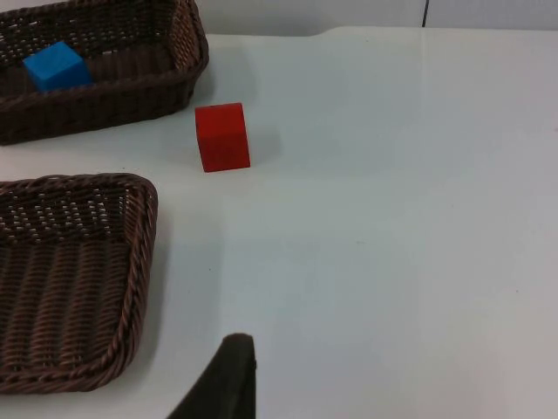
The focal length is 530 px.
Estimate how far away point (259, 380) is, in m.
0.407
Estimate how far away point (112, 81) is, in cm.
55.3
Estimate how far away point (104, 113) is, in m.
0.588
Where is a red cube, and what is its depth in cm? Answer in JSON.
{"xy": [220, 124], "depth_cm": 53.3}
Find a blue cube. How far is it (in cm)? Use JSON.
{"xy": [55, 69], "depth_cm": 57.1}
